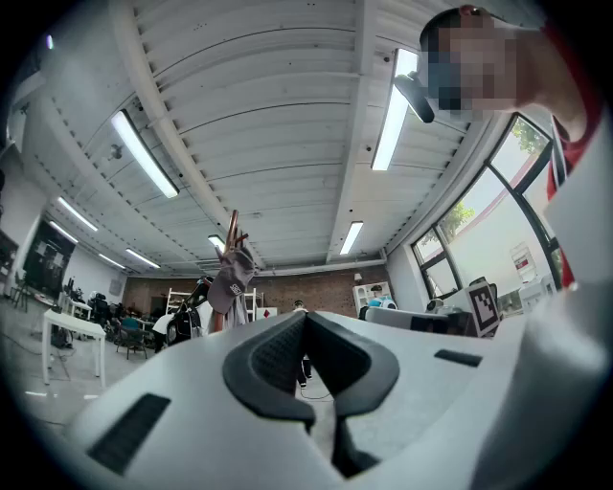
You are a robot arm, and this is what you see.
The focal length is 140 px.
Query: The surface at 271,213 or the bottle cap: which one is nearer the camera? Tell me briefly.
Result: I'd need a view that shows the bottle cap, and this one doesn't.
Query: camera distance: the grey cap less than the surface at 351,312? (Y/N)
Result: Y
